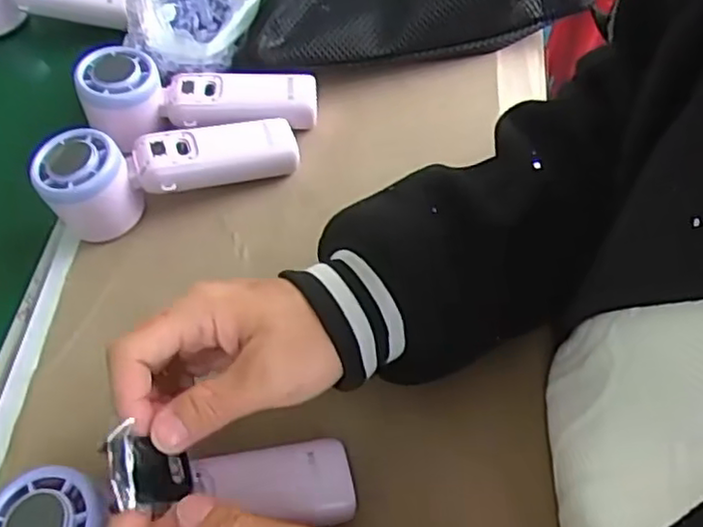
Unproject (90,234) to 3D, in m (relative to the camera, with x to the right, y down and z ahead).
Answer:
(-0.172, -0.019, 0.452)

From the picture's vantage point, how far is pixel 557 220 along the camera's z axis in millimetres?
340

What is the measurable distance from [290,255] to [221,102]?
0.122 meters

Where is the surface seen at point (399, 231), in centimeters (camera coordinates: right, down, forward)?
(2.4, -1.6, 34.6)

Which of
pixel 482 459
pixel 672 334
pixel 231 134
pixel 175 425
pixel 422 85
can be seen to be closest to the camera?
pixel 672 334

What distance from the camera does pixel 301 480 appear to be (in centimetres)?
34.0

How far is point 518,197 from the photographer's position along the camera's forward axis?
354 mm

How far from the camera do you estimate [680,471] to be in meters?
0.230

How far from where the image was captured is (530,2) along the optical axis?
0.530 metres

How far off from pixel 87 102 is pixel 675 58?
374mm

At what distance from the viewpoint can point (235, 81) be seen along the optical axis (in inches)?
19.52

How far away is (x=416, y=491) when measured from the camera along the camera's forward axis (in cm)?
35.8

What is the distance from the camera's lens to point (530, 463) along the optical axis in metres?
0.353

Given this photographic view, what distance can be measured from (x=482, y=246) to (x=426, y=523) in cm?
14.5

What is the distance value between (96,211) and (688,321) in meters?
0.347

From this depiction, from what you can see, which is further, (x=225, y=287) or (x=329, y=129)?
(x=329, y=129)

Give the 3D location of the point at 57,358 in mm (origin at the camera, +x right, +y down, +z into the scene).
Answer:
(-181, 58, 421)

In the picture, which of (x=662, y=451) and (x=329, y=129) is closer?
(x=662, y=451)

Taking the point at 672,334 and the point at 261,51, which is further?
the point at 261,51

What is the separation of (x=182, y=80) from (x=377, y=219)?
0.226 m

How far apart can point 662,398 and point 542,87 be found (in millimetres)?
402

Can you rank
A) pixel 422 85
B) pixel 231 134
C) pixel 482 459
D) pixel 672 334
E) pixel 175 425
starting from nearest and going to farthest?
pixel 672 334, pixel 175 425, pixel 482 459, pixel 231 134, pixel 422 85

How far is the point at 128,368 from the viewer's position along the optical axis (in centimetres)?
29.7
